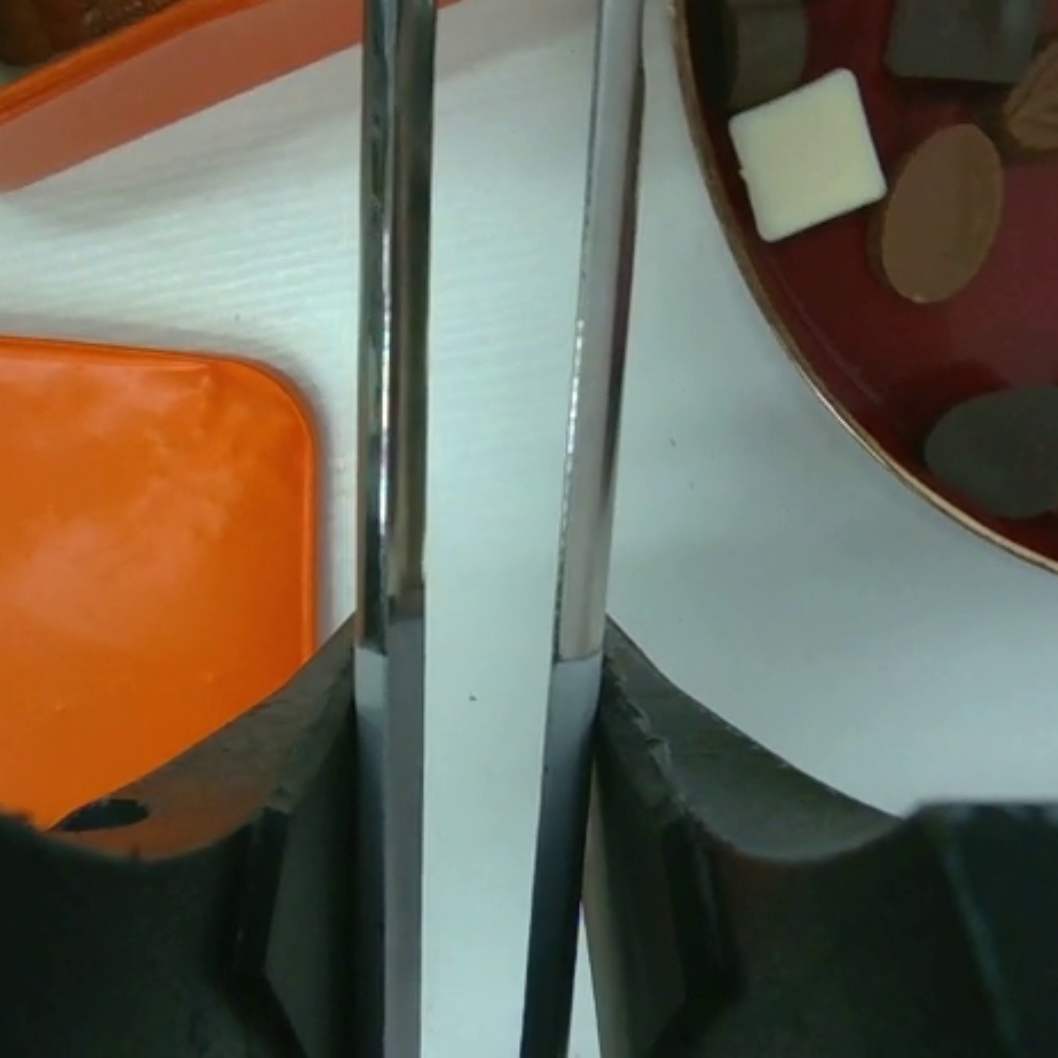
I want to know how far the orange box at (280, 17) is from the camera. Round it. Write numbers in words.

Eighteen centimetres

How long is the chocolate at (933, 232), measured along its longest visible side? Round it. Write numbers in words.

Four centimetres

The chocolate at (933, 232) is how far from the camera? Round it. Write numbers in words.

Twenty-one centimetres

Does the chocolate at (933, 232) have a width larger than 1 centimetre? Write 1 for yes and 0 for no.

1

